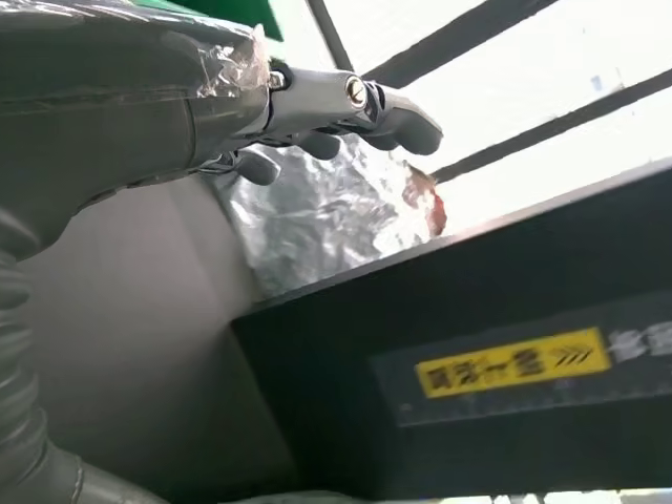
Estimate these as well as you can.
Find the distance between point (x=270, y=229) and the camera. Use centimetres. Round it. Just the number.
38

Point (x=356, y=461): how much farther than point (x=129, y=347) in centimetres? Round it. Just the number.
5

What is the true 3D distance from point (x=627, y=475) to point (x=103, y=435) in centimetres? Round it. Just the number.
26

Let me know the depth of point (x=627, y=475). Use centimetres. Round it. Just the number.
22

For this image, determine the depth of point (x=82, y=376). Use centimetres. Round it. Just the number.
22

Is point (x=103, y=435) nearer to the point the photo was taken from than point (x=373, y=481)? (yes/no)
Yes

